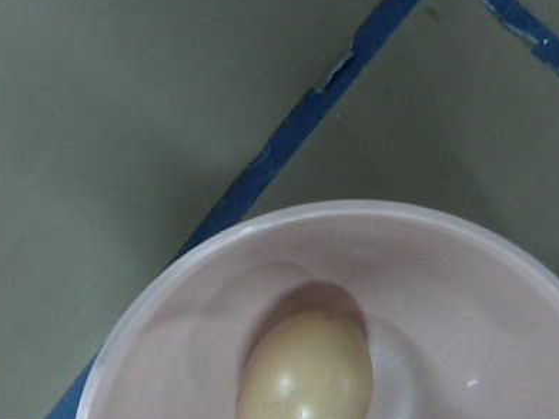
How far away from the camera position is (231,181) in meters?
0.233

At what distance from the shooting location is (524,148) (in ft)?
0.750

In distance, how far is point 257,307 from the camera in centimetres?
22.2

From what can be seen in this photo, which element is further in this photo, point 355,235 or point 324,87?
point 324,87

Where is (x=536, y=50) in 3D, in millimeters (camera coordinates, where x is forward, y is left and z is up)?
(225, -89, 55)

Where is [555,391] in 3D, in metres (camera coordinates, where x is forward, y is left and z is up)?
(0.196, -0.083, -0.055)

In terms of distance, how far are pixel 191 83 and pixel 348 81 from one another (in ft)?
0.179

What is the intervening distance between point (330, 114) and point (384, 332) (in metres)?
0.078

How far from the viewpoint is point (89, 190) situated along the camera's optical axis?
235 millimetres

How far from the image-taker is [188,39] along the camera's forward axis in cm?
22.9

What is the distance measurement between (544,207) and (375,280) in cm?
6.7

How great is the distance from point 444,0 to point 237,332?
0.134 m

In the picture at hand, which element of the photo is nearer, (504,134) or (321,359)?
(321,359)

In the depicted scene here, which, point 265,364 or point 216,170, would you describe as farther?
point 216,170

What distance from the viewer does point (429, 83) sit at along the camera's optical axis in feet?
0.746

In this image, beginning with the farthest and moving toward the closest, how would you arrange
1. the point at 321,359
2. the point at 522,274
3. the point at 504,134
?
the point at 504,134
the point at 321,359
the point at 522,274

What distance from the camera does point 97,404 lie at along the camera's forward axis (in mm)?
177

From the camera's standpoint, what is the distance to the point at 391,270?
215 mm

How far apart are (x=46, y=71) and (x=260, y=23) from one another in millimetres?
76

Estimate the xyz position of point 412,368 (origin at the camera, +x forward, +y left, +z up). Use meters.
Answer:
(0.229, -0.047, -0.056)

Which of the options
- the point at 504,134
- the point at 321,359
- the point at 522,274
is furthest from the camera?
the point at 504,134

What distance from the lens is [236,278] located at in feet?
0.672

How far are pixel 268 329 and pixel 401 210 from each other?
81mm
